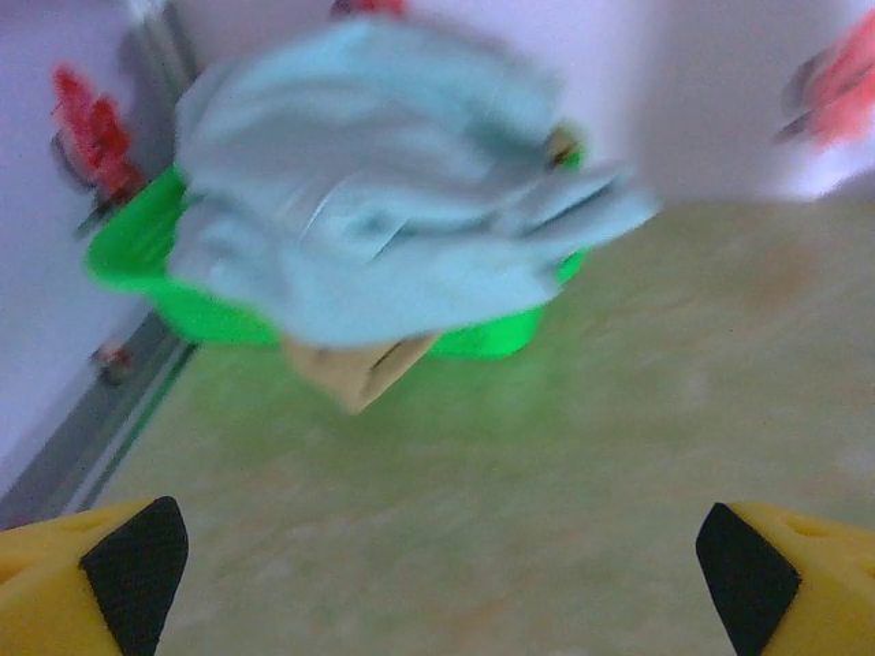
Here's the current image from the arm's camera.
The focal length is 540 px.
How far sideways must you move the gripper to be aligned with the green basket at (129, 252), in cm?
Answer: 25.3 centimeters left
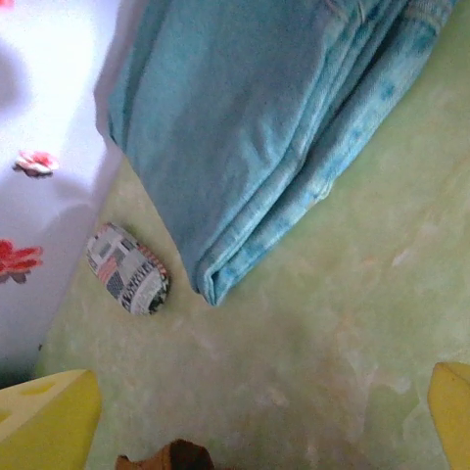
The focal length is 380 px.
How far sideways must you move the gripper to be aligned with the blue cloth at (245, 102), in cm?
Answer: 1.1 centimeters left
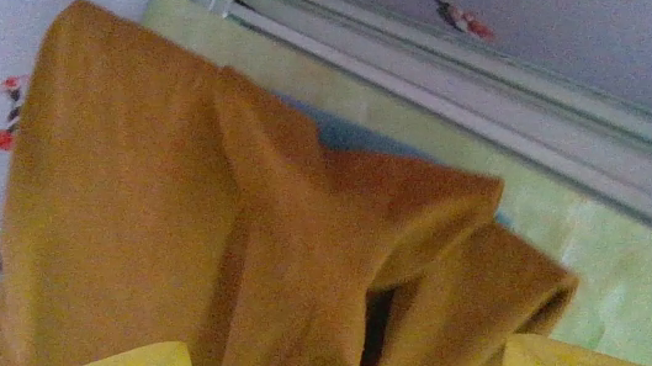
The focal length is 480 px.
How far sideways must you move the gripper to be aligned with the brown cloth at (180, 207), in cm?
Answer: 6.8 centimeters left
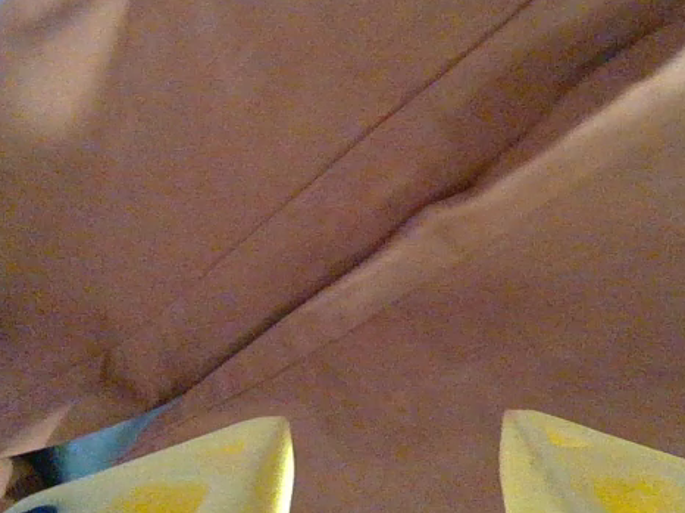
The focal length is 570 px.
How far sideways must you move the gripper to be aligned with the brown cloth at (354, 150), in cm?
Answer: 1.4 centimeters left
